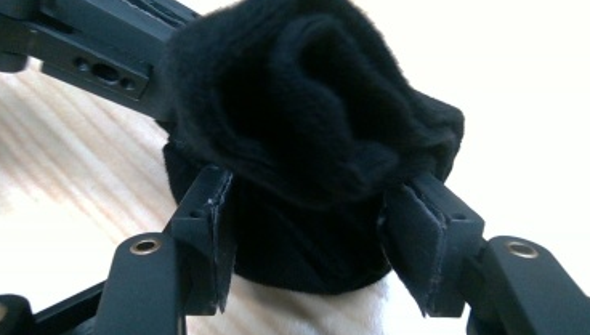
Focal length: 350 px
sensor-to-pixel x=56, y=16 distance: 0.077 m
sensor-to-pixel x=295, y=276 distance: 0.092 m
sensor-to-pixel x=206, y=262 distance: 0.068 m
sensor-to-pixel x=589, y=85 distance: 0.162 m
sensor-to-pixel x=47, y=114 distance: 0.136 m
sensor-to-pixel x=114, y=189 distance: 0.120 m
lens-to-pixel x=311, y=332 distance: 0.099 m
